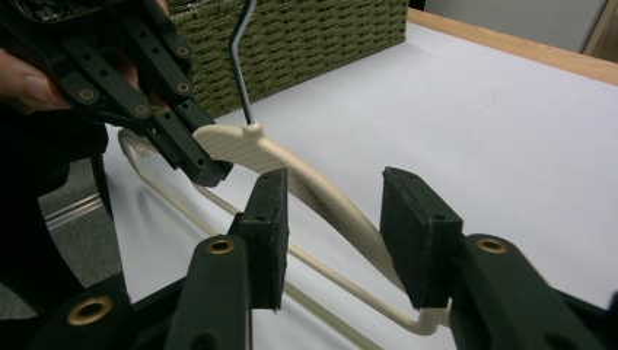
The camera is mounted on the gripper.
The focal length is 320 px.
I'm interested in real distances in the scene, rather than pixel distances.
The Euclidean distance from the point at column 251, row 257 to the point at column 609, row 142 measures 345 millimeters.
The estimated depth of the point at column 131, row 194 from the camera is 307 millimeters.
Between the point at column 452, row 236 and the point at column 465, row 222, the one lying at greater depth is the point at column 465, row 222.
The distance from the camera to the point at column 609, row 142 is 275 millimeters.
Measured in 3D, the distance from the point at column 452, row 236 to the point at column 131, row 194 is 310 millimeters.
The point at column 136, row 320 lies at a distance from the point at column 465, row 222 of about 233 millimeters.
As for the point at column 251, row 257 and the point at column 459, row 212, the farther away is the point at column 459, row 212.
